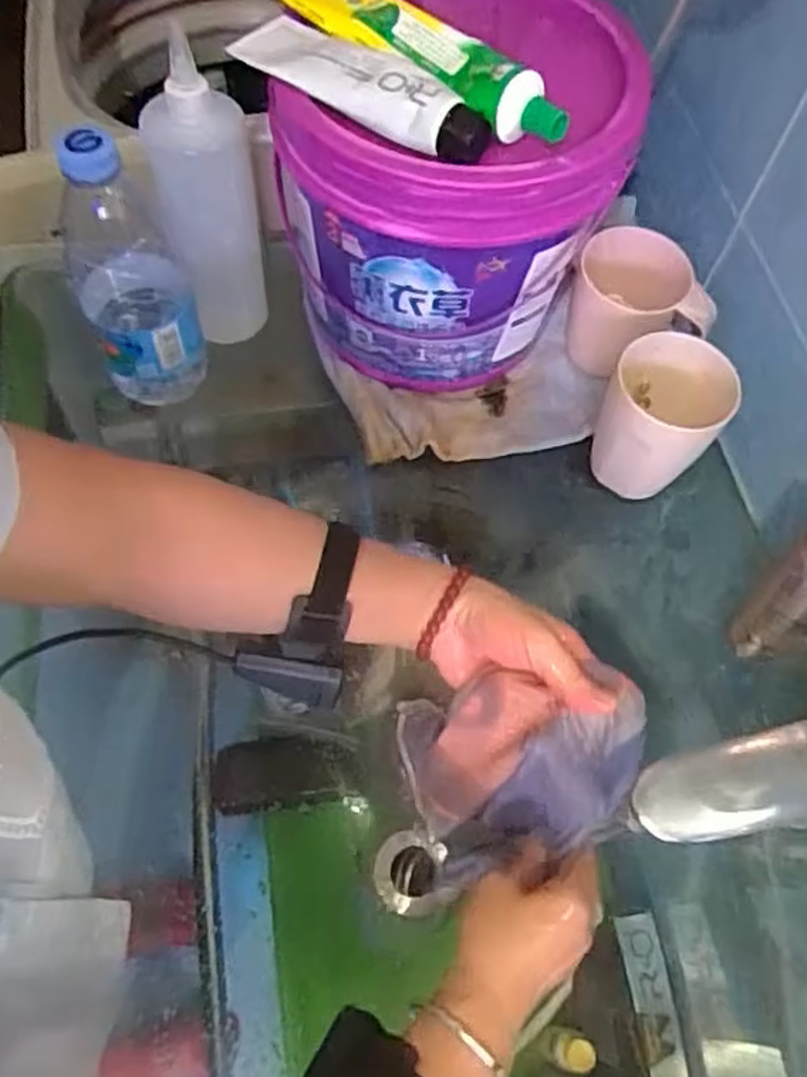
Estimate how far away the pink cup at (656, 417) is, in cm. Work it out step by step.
Endpoints: (711, 343), (603, 487)
Actual size ≈ 12.2 cm
Apparent size = √((711 - 603)² + (487 - 343)²) = 180 px
Focal length ≈ 800 px
Depth = focal length × actual size / apparent size = 800 × 12.2 / 180 = 54.2 cm
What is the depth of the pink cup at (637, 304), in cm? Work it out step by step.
Endpoints: (607, 228), (607, 378)
Actual size ≈ 10.9 cm
Apparent size = 378 - 228 = 150 px
Depth = focal length × actual size / apparent size = 800 × 10.9 / 150 = 58.1 cm
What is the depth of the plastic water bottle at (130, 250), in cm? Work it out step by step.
Endpoints: (62, 136), (181, 401)
Actual size ≈ 18.7 cm
Apparent size = √((181 - 62)² + (401 - 136)²) = 290 px
Depth = focal length × actual size / apparent size = 800 × 18.7 / 290 = 51.6 cm
